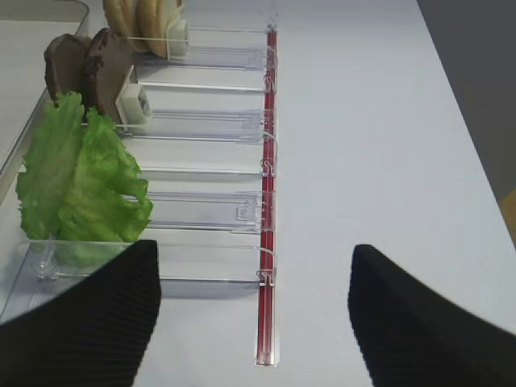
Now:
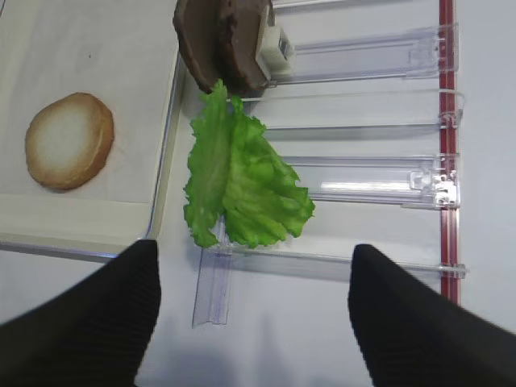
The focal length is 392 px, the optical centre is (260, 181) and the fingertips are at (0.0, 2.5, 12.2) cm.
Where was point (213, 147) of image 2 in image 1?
[59, 149]
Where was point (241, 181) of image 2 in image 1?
[83, 182]
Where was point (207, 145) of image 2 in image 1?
[52, 145]
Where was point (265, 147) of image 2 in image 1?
[113, 141]
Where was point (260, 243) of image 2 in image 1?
[90, 264]
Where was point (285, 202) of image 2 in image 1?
[125, 201]
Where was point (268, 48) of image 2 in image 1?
[129, 98]
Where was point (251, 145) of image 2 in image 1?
[100, 139]
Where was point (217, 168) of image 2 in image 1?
[60, 174]
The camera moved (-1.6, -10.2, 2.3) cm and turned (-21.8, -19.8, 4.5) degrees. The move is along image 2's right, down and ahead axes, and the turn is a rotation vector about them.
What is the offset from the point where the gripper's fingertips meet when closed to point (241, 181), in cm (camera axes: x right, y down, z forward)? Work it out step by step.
Same point in image 1: (83, 182)
Lens distortion: small
Corrected for the turn = (83, 182) rotated by (21.8, 19.8, -4.5) degrees = (219, 40)
Disparity in y = 40 − 181 = -141 px
Pixels from centre = 40 − 181 = -141 px
Depth = (focal length × move down − pixels from centre × move ahead) ÷ disparity = (392 × (-10.2) − (-141) × 2.3) ÷ (-141) = (-3998.4 − (-324.3)) ÷ (-141) = -3674.1 ÷ (-141) = 26.1 cm
Right of the camera = (x − centre x) × depth ÷ focal length = (241 − 260) × 26.1 ÷ 392 = -1.3 cm
Down from the camera = (y − centre y) × depth ÷ focal length = (181 − 181) × 26.1 ÷ 392 = 0.0 cm
From the fingertips = (right, down, depth) − fingertips = (-1.3, 0.0, 26.1) − (0.0, 2.5, 12.2) = (-1.3, -2.5, 13.9) cm
Would closing now pinch that exact spot? no
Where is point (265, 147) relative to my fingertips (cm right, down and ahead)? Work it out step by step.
Same point in image 1: (113, 141)
Lens distortion: small
Corrected for the turn = (113, 141) rotated by (21.8, 19.8, -4.5) degrees = (239, -9)
Disparity in y = -9 − 147 = -156 px
Pixels from centre = -9 − 181 = -190 px
Depth = (focal length × move down − pixels from centre × move ahead) ÷ disparity = (392 × (-10.2) − (-190) × 2.3) ÷ (-156) = (-3998.4 − (-437)) ÷ (-156) = -3561.4 ÷ (-156) = 22.8 cm
Right of the camera = (x − centre x) × depth ÷ focal length = (265 − 260) × 22.8 ÷ 392 = 0.3 cm
Down from the camera = (y − centre y) × depth ÷ focal length = (147 − 181) × 22.8 ÷ 392 = -2.0 cm
From the fingertips = (right, down, depth) − fingertips = (0.3, -2.0, 22.8) − (0.0, 2.5, 12.2) = (0.3, -4.5, 10.6) cm
Would closing now pinch that exact spot? no
